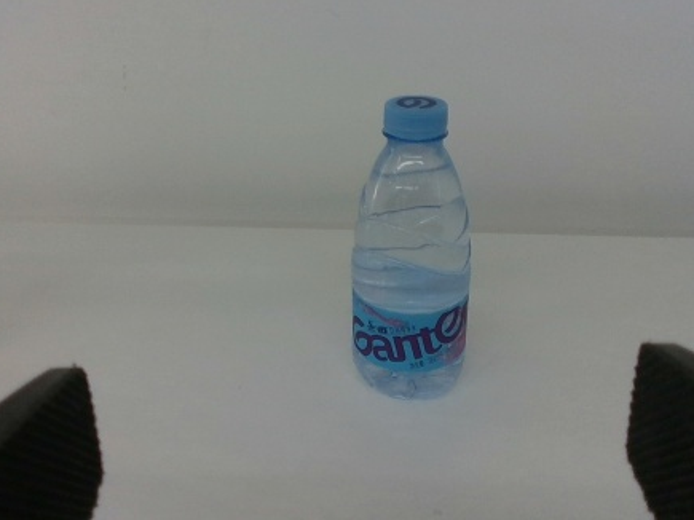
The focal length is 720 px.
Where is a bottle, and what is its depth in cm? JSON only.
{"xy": [410, 251], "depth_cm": 34.9}
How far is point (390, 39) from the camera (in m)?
0.59
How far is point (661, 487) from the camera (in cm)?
10.6
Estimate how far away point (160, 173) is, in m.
0.66
